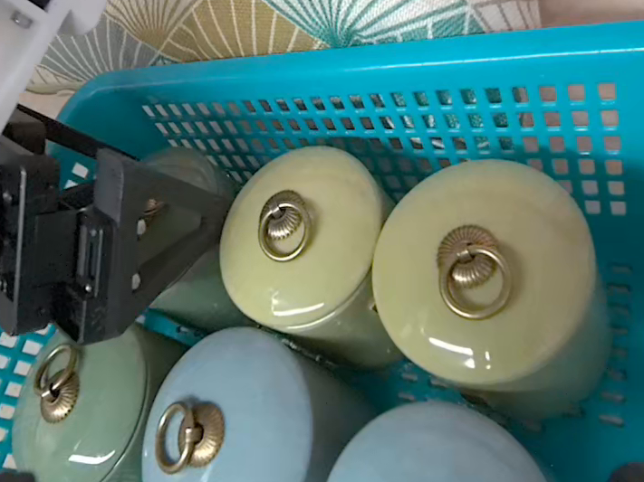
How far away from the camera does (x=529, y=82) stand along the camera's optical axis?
0.237 m

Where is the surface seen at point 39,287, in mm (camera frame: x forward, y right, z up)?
(229, -106, -15)

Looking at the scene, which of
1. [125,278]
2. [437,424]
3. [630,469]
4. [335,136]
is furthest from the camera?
[335,136]

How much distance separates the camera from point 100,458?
0.885ft

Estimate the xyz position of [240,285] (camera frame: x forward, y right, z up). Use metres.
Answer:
(0.265, -0.035, -0.016)

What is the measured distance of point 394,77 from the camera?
260 millimetres

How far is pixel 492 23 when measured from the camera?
255 mm

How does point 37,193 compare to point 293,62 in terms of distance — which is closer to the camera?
point 37,193

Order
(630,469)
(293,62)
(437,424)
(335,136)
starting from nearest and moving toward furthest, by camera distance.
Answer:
(630,469), (437,424), (293,62), (335,136)

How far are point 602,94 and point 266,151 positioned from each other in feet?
0.576

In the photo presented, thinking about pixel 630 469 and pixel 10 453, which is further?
pixel 10 453

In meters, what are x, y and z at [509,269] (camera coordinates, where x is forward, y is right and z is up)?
(0.207, 0.063, -0.008)

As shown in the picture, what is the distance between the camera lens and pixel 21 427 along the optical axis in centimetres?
28.8

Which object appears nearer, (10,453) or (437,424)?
(437,424)

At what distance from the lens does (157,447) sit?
248mm

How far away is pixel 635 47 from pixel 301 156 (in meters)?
0.139

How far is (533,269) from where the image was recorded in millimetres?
208

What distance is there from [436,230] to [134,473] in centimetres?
16.7

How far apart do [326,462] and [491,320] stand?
79 millimetres

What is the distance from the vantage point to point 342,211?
25.3 centimetres

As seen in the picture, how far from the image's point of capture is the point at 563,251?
208 millimetres

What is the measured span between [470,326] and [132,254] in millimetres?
130

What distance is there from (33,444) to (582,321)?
23.5 cm
